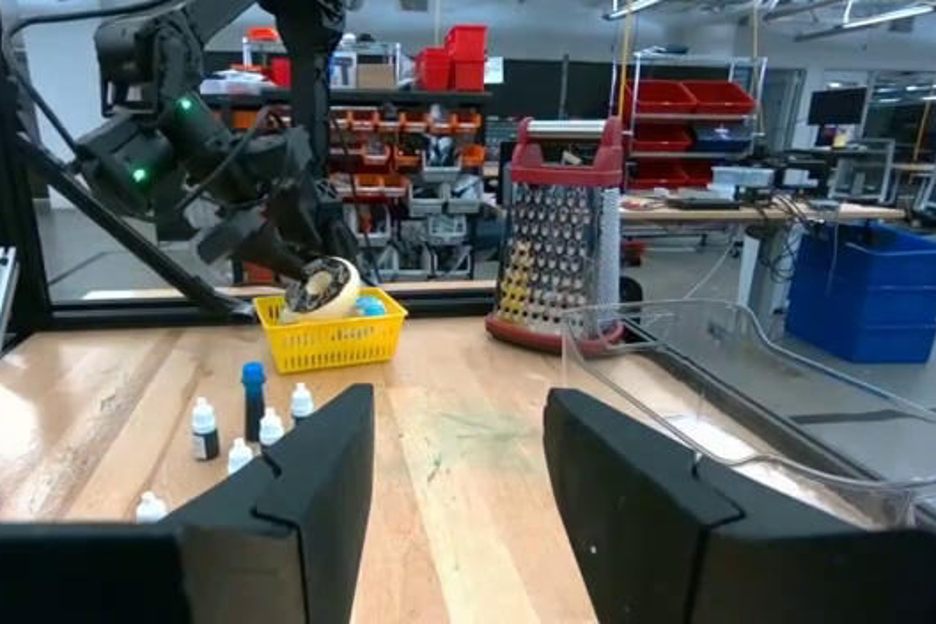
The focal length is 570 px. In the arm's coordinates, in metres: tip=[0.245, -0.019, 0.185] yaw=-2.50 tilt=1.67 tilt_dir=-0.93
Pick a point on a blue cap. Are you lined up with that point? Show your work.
Blue cap: at (250, 369)
Going straight down, the gripper lands: below the image
Gap right in the image ≈ -0.128 m
Gap up in the image ≈ 0.328 m
Image right, in the arm's axes = (cos(yaw), sin(yaw)) = (cos(-2.50), sin(-2.50)) = (-0.801, -0.598)
Image up, in the arm's axes = (-sin(yaw), cos(yaw)) = (0.598, -0.801)
Move = gap right · image right + gap up · image up = -0.128 · (-0.801, -0.598) + 0.328 · (0.598, -0.801) = (0.299, -0.186) m
New position = tip + move = (0.245, -0.019) + (0.299, -0.186) = (0.544, -0.205) m
Distance to move = √(0.299² + (-0.186)²) = 0.352 m
Lined up (within 0.02 m)? 0.352 ≥ 0.02, so no
